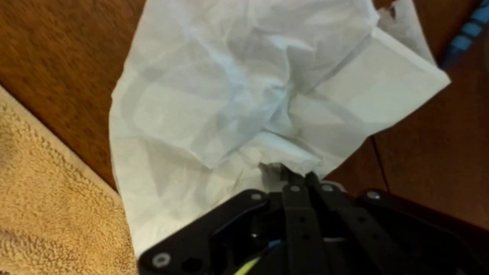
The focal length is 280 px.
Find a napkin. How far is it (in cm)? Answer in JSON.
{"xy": [237, 96], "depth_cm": 13.1}
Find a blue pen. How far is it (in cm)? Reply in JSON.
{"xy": [464, 36], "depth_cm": 13.9}
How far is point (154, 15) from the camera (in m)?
0.125
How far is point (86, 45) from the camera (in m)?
0.130
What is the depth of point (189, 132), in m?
0.139
